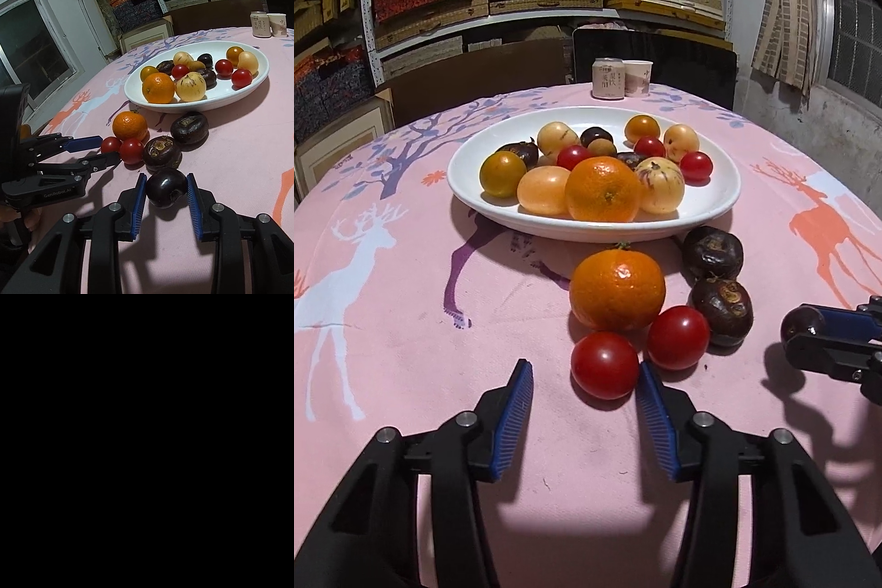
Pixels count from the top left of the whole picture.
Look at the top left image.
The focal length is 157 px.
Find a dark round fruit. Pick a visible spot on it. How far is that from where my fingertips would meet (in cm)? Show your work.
Where the fingertips would meet: at (168, 181), depth ≈ 12.9 cm
Dark round fruit: at (166, 187), depth ≈ 10.7 cm
Forward = object depth - fingertip depth = 10.7 - 12.9 = -2.2 cm
Right of the fingertips ≈ -0.1 cm
Down from the fingertips ≈ -0.1 cm
Distance = √(forward² + right² + down²) = √((-2.2)² + (-0.1)² + (-0.1)²) = 2.2 cm
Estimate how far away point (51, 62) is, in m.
1.11
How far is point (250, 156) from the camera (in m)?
0.14
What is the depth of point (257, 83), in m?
0.15
